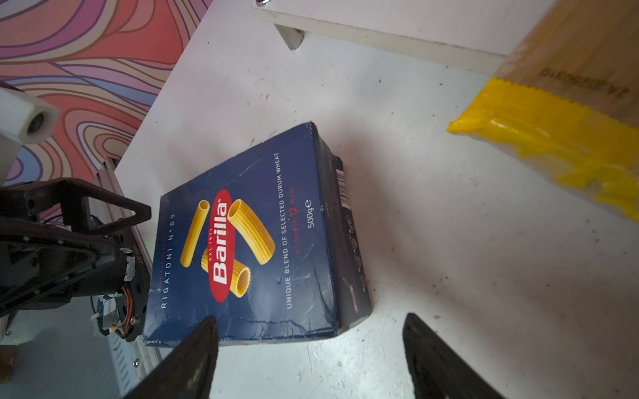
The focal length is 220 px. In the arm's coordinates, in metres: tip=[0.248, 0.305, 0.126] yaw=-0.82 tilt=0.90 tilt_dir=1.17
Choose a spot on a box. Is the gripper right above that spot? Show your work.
Box: at (258, 261)
Where the gripper would land: (336, 314)
Error right in the picture ≈ -0.059 m
Error up in the picture ≈ 0.031 m
Picture right, in the arm's axes = (cos(yaw), sin(yaw)) = (cos(-0.82), sin(-0.82)) = (0.682, -0.731)
Picture up, in the arm's axes = (-sin(yaw), cos(yaw)) = (0.731, 0.682)
Move = error right * picture right + error up * picture up = -0.059 * (0.682, -0.731) + 0.031 * (0.731, 0.682) = (-0.018, 0.064) m
Target = tip + move = (0.248, 0.305) + (-0.018, 0.064) = (0.230, 0.369) m
Length of the move = sqrt((-0.018)^2 + 0.064^2) = 0.066 m
Lined up (within 0.02 m)? 0.066 >= 0.02, so no
